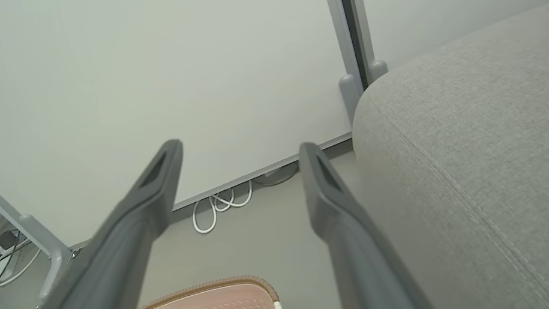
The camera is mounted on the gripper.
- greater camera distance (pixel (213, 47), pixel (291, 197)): pixel (291, 197)
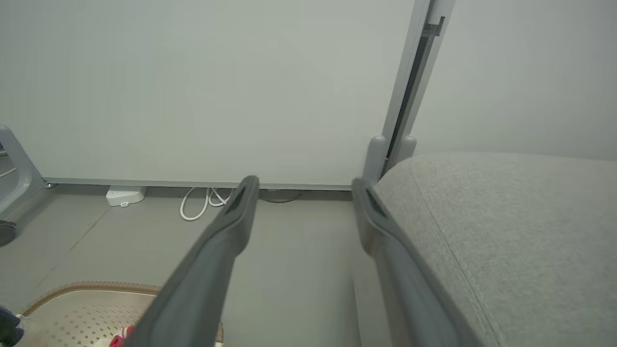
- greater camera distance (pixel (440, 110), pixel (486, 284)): pixel (440, 110)
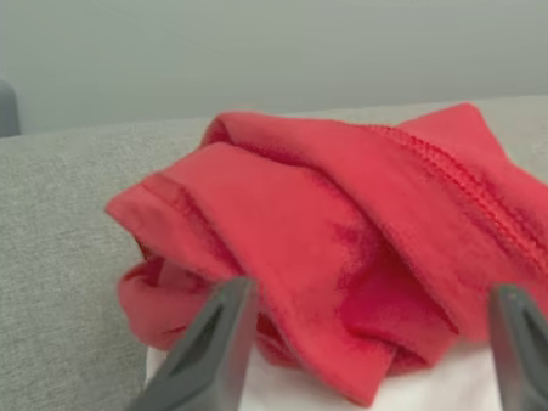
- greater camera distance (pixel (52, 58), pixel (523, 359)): pixel (52, 58)
